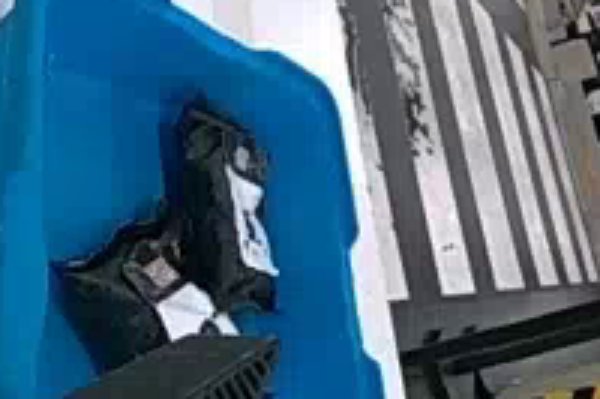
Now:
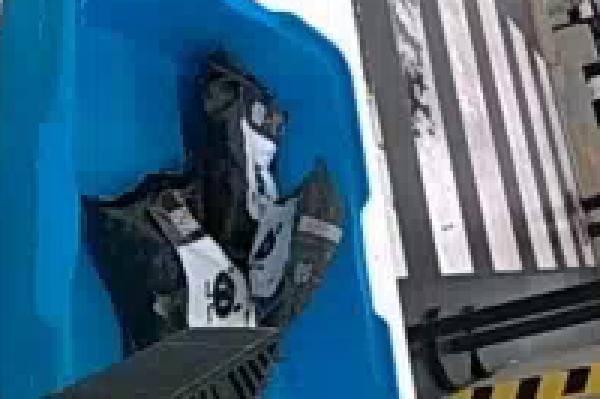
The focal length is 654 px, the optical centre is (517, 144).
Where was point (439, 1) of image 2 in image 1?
[436, 21]
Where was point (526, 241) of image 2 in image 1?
[528, 258]
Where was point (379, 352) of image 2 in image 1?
[369, 387]
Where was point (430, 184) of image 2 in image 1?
[429, 204]
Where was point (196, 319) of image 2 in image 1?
hidden
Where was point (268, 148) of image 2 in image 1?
[254, 193]
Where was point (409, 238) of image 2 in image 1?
[409, 261]
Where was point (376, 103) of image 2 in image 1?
[373, 124]
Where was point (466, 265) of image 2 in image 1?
[467, 285]
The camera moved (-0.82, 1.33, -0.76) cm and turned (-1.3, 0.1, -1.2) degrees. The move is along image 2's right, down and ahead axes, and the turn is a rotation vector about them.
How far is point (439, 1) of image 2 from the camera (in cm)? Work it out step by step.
In image 1: (436, 21)
Lens distortion: small
With the camera's turn undone = (436, 21) rotated by (1.3, -0.1, 1.2) degrees = (437, 4)
Parallax in y = 4 − 1 = 3 px, too small to triangulate
Depth ≈ 385.8 cm
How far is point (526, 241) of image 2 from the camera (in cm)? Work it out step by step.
In image 1: (528, 258)
Lens distortion: small
With the camera's turn undone = (528, 258) rotated by (1.3, -0.1, 1.2) degrees = (525, 243)
Parallax in y = 243 − 241 = 2 px, too small to triangulate
Depth ≈ 421.1 cm
